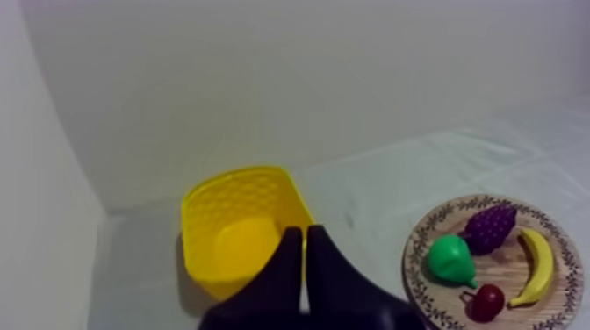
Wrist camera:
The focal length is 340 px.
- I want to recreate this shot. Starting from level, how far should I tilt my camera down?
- 35 deg
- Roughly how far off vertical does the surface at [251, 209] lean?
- 14 deg
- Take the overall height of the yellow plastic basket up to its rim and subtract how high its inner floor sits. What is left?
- 10.6 cm
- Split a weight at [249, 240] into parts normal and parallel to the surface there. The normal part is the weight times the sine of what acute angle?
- 89 deg
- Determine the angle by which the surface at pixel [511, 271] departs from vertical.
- 89 deg
